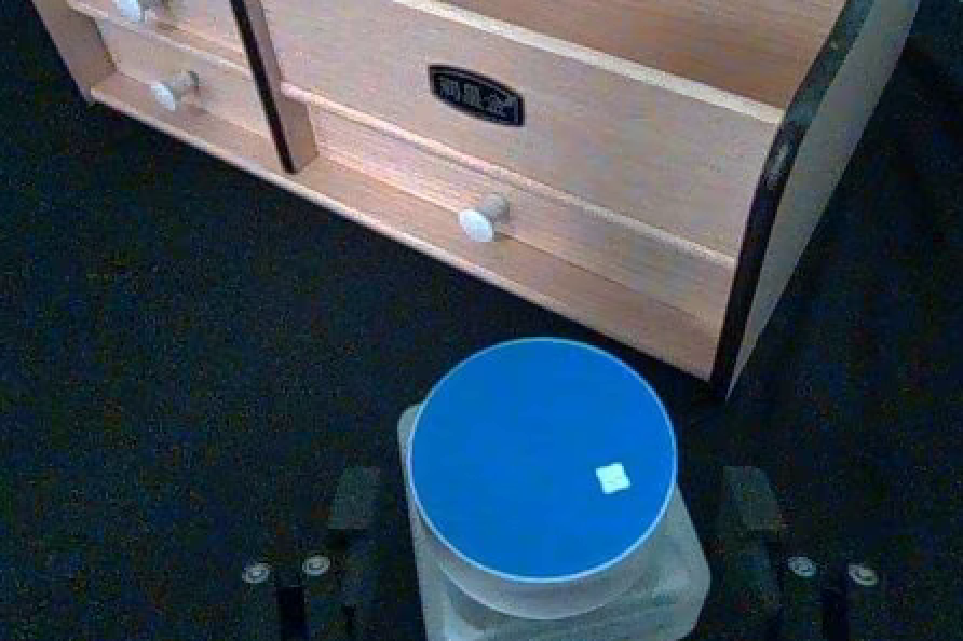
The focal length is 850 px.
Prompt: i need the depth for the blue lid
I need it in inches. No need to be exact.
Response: 6

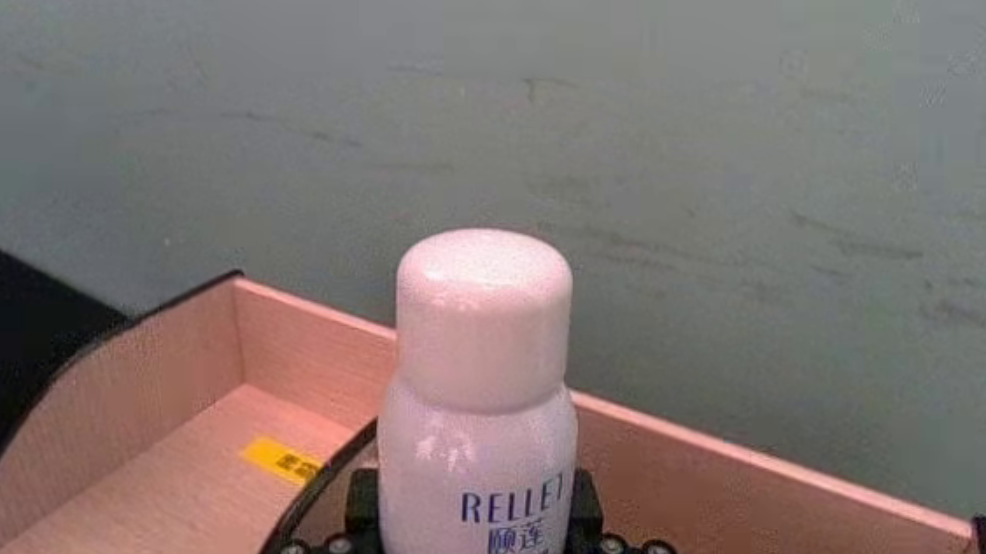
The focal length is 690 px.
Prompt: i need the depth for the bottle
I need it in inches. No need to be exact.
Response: 5

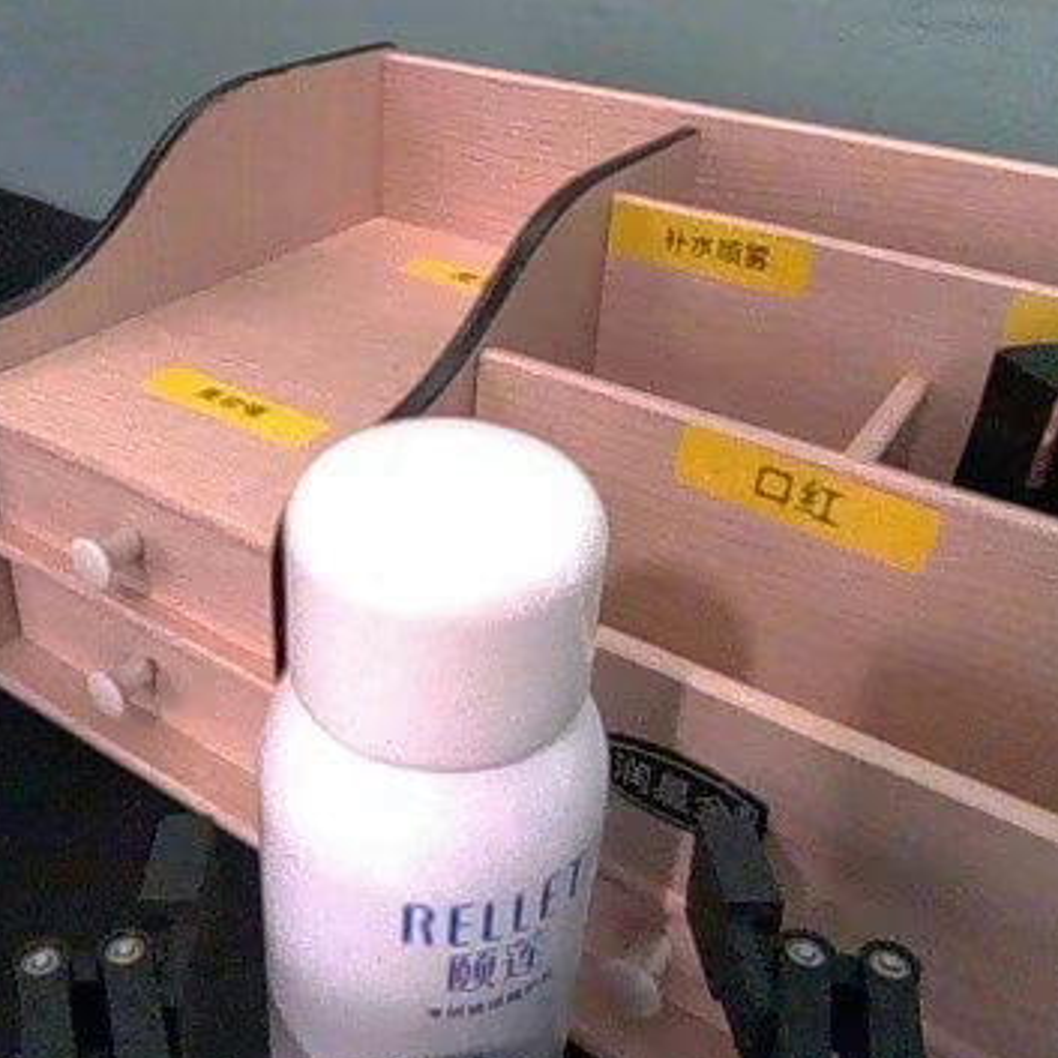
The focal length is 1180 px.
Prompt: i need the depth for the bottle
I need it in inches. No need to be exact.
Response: 5

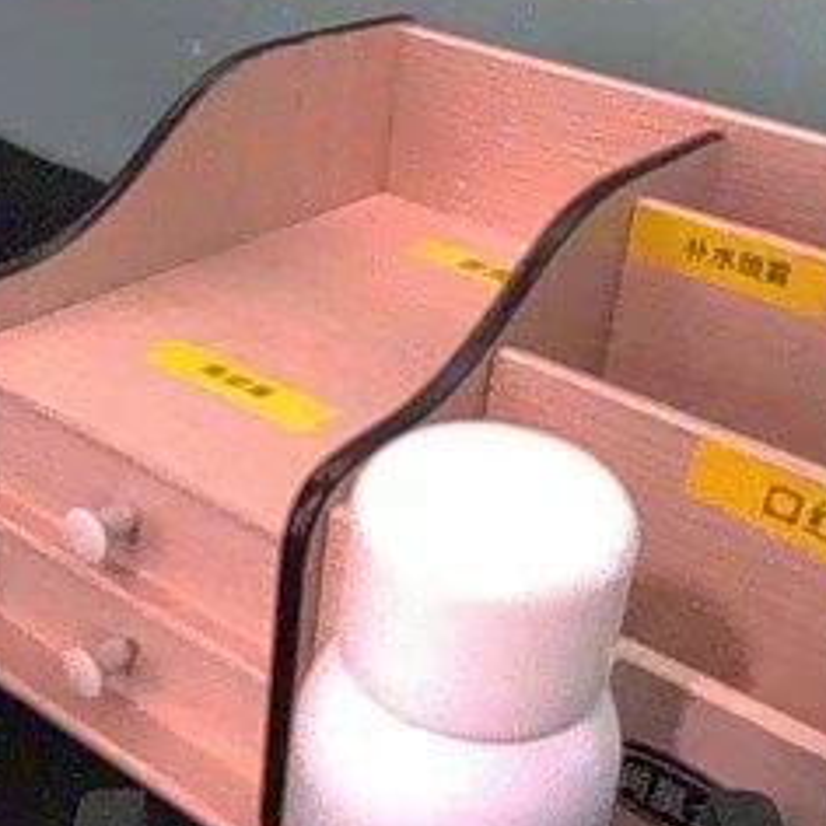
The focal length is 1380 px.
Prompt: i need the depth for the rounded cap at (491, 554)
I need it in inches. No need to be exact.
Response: 6

